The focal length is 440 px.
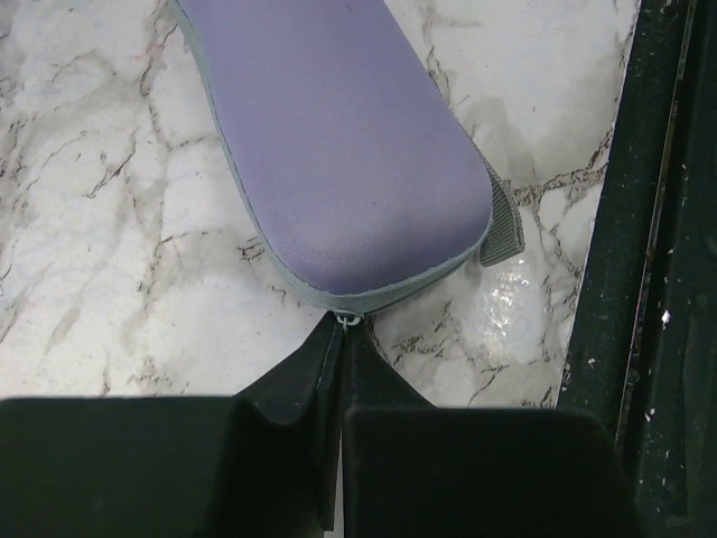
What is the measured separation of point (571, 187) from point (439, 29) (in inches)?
3.56

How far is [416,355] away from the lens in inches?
6.27

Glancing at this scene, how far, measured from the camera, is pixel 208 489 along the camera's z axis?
0.101 feet

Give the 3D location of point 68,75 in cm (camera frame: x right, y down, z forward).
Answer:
(-13.0, -8.8, 19.3)

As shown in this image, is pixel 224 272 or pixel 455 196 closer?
pixel 455 196

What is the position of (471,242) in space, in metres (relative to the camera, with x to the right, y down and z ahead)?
(0.029, -0.009, 0.118)

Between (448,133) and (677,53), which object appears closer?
(448,133)

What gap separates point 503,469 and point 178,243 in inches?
6.51

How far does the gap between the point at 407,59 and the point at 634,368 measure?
0.136 m

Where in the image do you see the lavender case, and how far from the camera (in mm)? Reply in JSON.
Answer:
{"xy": [336, 146], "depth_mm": 117}

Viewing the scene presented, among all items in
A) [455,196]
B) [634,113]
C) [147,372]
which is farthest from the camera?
[634,113]

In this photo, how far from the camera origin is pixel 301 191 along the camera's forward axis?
0.114 meters

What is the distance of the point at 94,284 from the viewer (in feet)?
0.556

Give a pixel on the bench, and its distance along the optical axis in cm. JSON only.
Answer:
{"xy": [90, 258], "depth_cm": 17.2}

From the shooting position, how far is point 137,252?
0.172m

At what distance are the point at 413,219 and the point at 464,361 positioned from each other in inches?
2.69

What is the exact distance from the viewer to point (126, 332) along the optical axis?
16.5 cm

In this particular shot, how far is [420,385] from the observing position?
0.157m

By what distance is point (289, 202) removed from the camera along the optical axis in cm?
11.4
